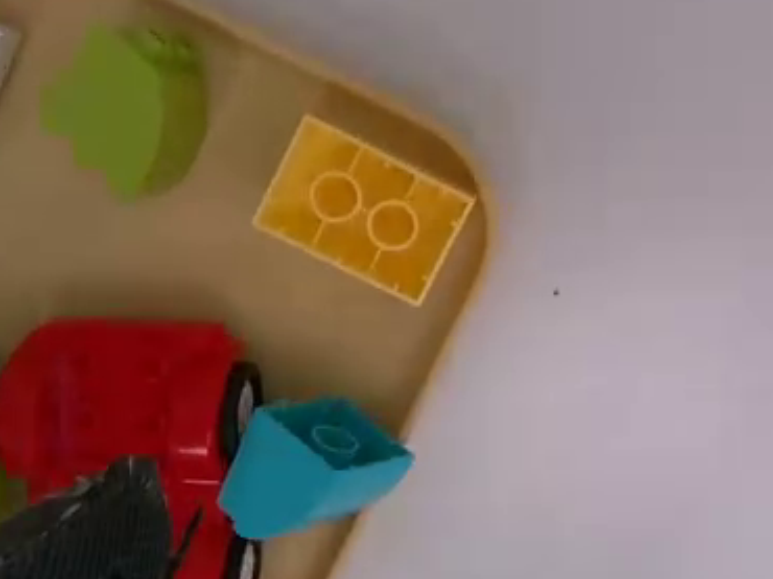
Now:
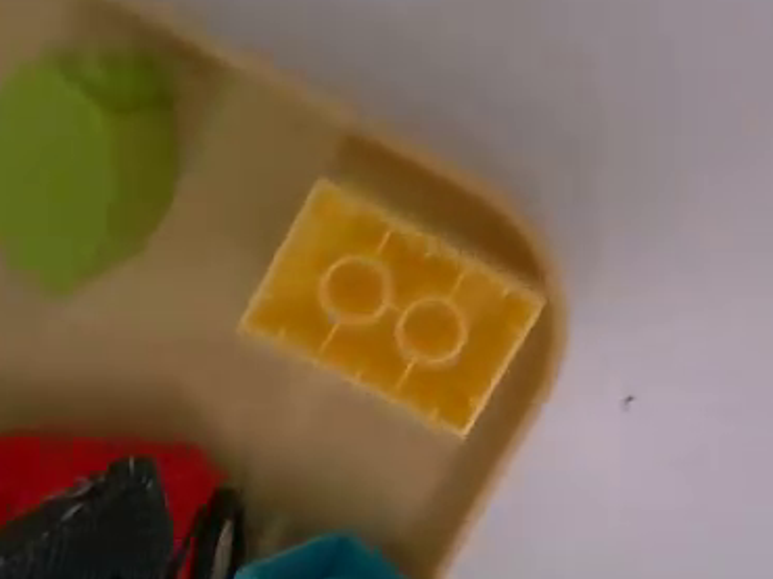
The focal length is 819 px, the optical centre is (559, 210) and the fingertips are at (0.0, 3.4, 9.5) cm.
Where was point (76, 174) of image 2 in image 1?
[137, 113]
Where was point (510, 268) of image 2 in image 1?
[451, 180]
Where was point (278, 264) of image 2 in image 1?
[279, 178]
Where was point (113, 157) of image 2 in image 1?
[163, 100]
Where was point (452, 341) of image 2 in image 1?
[408, 233]
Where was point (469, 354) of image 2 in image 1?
[420, 242]
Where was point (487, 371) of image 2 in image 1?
[434, 255]
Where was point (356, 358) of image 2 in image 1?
[338, 247]
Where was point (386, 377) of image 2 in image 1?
[361, 261]
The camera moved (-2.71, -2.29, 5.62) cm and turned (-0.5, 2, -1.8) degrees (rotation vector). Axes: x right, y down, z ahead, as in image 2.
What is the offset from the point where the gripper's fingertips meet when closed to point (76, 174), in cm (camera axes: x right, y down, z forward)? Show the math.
In image 1: (137, 113)
Lens distortion: small
Without the rotation = (137, 113) rotated by (0.5, -2, 1.8) degrees = (103, 90)
Parallax in y = 90 - 174 = -84 px
Pixels from centre = 90 - 210 = -120 px
Depth = (focal length * move down - pixels from centre * move ahead) / parallax = (819 * (-2.29) - (-120) * 5.62) / (-84) = (-1875.51 - (-674.4)) / (-84) = -1201.11 / (-84) = 14.3 cm
Right of the camera = (x - centre x) * depth / focal length = (76 - 559) * 14.3 / 819 = -8.4 cm
Down from the camera = (y - centre y) * depth / focal length = (174 - 210) * 14.3 / 819 = -0.6 cm
Offset = (right, down, depth) - fingertips = (-8.4, -0.6, 14.3) - (0.0, 3.4, 9.5) = (-8.4, -4.0, 4.8) cm
Would the fingertips close on that exact spot? no
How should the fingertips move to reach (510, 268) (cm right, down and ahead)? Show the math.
In image 1: (451, 180)
Lens distortion: small
Without the rotation = (451, 180) rotated by (0.5, -2, 1.8) degrees = (423, 169)
Parallax in y = 169 - 268 = -99 px
Pixels from centre = 169 - 210 = -41 px
Depth = (focal length * move down - pixels from centre * move ahead) / parallax = (819 * (-2.29) - (-41) * 5.62) / (-99) = (-1875.51 - (-230.42)) / (-99) = -1645.09 / (-99) = 16.6 cm
Right of the camera = (x - centre x) * depth / focal length = (510 - 559) * 16.6 / 819 = -1.0 cm
Down from the camera = (y - centre y) * depth / focal length = (268 - 210) * 16.6 / 819 = 1.2 cm
Offset = (right, down, depth) - fingertips = (-1.0, 1.2, 16.6) - (0.0, 3.4, 9.5) = (-1.0, -2.2, 7.1) cm
Would the fingertips close on that exact spot? no
